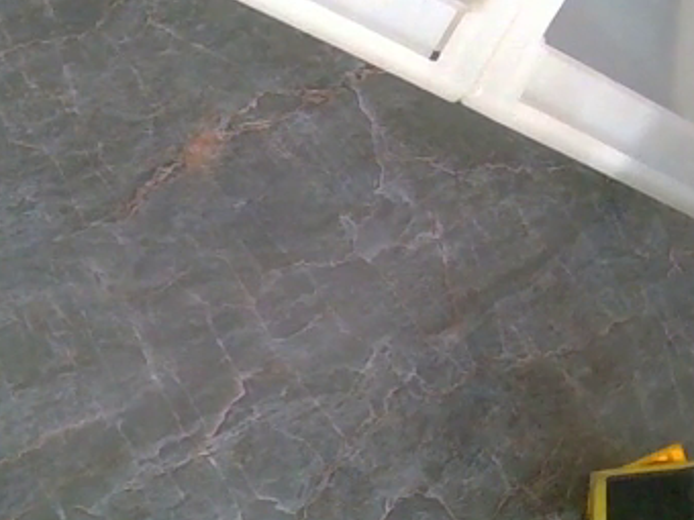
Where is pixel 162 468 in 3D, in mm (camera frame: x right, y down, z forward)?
(-51, 57, 220)

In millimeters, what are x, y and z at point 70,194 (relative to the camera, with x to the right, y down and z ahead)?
(-79, -19, 228)

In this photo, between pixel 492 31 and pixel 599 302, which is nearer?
pixel 492 31

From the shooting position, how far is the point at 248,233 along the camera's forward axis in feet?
0.81

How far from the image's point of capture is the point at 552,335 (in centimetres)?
28.8

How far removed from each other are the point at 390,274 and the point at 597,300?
0.284ft

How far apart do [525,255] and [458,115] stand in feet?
0.19

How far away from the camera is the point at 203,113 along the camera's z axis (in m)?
0.25

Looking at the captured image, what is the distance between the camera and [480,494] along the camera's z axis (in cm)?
26.0

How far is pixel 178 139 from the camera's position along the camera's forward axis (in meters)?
0.25

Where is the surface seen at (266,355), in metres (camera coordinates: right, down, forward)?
(-0.024, 0.029, 0.241)

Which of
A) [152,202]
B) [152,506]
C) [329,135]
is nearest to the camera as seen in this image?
[152,506]

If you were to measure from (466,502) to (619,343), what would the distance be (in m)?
0.09

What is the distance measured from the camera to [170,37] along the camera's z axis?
0.25m

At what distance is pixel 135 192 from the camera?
237 mm

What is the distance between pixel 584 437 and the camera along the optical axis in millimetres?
283

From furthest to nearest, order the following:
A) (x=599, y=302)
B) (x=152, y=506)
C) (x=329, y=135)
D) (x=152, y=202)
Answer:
(x=599, y=302)
(x=329, y=135)
(x=152, y=202)
(x=152, y=506)

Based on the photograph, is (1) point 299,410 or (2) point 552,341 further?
(2) point 552,341

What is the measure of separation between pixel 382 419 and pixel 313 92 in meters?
0.11

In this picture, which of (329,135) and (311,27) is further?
(329,135)

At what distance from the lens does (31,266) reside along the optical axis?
8.62 inches

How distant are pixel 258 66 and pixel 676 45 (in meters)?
0.19

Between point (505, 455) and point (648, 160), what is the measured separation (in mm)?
113
